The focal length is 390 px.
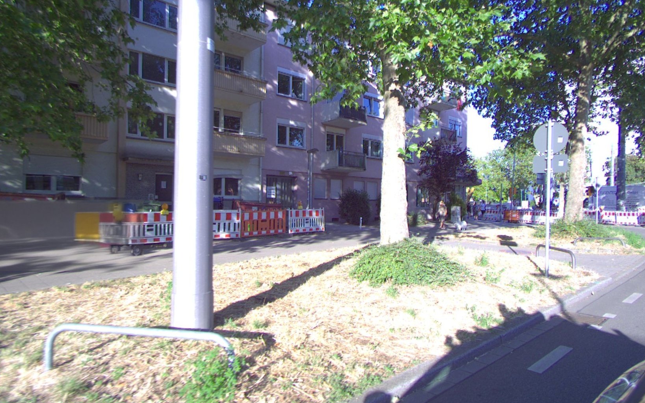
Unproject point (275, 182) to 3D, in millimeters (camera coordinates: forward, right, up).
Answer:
(21920, -2652, 1034)

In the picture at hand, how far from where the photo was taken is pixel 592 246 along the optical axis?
42.1 feet

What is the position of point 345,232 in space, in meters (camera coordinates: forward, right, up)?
(17.28, 0.98, -1.32)

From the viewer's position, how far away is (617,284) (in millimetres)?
7668

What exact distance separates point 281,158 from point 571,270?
1577 centimetres

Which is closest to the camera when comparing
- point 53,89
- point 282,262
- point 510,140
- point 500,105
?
point 53,89

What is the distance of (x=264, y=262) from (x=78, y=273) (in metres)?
3.77

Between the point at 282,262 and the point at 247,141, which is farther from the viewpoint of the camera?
the point at 247,141

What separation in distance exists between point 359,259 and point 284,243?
627 centimetres

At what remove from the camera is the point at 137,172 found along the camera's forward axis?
16.3m

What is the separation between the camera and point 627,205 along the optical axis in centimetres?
3785

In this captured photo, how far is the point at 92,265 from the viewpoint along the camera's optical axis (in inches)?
331

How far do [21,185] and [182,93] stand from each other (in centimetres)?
1397

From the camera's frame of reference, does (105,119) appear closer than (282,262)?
No

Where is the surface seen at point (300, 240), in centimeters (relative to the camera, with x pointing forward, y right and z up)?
(1403, -79, -134)

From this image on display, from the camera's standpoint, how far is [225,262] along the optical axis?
28.2 ft

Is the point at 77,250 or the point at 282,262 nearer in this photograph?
the point at 282,262

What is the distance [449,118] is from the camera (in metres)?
33.6

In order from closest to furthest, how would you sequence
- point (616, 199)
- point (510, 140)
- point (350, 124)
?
point (350, 124) < point (510, 140) < point (616, 199)

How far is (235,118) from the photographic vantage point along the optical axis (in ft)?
74.5

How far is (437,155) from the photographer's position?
27472mm

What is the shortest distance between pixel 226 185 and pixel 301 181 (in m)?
4.63

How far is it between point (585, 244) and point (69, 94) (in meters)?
15.1
